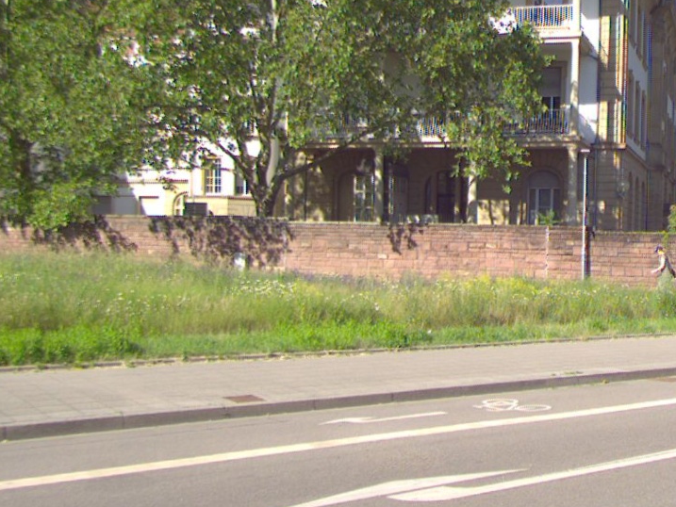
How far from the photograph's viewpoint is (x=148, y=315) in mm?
14263

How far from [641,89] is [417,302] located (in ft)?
116

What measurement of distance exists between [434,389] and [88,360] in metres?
4.19

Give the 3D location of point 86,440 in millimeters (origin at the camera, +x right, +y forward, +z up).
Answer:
(-2081, 8354, -1528)

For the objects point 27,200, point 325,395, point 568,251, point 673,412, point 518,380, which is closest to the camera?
point 673,412

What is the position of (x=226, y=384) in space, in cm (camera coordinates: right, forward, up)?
(-119, 1066, -139)

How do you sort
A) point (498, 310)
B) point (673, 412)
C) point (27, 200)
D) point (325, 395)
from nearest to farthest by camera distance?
point (673, 412) < point (325, 395) < point (498, 310) < point (27, 200)

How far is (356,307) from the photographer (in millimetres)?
15923

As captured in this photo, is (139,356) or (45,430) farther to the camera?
(139,356)

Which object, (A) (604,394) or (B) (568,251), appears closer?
(A) (604,394)

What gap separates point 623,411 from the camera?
9.57 metres

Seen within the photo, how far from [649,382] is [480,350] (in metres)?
2.87

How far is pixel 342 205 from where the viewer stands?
153 ft

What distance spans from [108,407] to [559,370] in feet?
19.0

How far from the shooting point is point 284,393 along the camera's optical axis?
10.2m

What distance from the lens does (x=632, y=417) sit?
30.0 feet

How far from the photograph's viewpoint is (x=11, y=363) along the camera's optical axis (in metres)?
11.5

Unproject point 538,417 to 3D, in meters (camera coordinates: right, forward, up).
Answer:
(2.05, 9.33, -1.60)

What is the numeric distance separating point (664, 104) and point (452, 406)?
45.8 meters

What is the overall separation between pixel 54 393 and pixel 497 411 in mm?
4472

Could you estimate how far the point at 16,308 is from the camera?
13129mm

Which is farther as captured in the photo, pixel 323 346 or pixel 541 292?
pixel 541 292

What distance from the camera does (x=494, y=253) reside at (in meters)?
30.0
